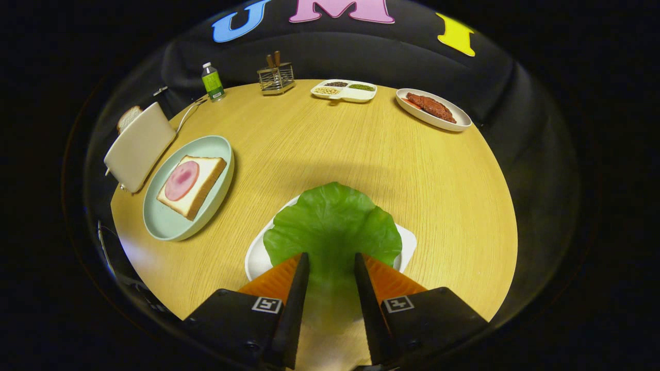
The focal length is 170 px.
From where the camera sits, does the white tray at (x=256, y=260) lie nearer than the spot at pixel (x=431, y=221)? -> yep
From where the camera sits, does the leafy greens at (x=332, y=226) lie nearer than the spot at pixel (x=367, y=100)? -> yep
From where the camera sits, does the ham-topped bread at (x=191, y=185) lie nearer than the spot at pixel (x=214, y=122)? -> yep
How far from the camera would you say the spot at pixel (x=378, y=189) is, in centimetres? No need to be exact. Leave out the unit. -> 21
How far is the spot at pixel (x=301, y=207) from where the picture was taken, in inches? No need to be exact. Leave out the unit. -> 7
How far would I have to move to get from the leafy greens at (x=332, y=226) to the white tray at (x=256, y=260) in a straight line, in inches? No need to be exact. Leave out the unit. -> 3
